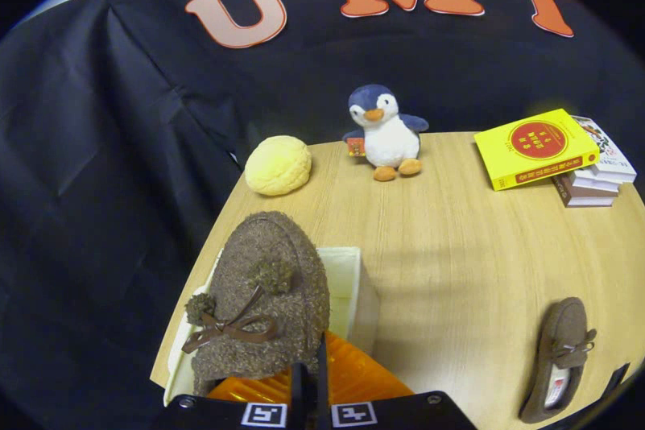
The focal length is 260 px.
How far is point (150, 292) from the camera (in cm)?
84.3
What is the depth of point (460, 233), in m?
0.410
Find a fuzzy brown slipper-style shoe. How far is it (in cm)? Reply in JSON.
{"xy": [255, 351], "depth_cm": 10.8}
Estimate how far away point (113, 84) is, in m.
0.622
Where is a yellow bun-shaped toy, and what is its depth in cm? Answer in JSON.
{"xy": [277, 170], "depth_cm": 58.2}
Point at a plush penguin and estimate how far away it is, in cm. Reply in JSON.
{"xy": [391, 128], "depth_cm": 48.8}
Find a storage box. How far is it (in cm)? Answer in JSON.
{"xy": [352, 291], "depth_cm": 24.7}
